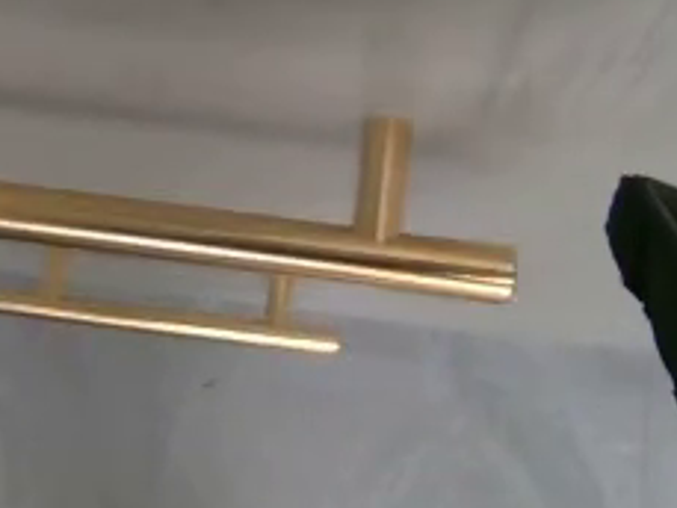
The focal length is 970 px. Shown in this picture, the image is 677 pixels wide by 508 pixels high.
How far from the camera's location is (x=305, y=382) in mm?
566

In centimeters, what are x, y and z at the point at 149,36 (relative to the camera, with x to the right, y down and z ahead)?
(-4.3, -4.9, 21.1)

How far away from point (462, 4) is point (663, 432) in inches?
18.20

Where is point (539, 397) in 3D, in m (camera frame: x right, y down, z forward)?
(0.113, 0.082, 0.586)

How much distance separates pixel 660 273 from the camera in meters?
0.129

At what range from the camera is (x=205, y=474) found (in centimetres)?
55.6

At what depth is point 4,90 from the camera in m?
0.248

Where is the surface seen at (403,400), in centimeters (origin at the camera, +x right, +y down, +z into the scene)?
(3.5, 8.4, 57.4)

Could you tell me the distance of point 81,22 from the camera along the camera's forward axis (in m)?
0.206

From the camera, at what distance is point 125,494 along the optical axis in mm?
552

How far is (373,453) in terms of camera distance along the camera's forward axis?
0.568 metres

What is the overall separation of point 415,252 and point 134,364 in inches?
14.15

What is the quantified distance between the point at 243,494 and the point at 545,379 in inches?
7.37

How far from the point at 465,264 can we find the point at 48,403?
0.382m

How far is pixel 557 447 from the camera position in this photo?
0.583 meters

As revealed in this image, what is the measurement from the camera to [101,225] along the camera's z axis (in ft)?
0.713
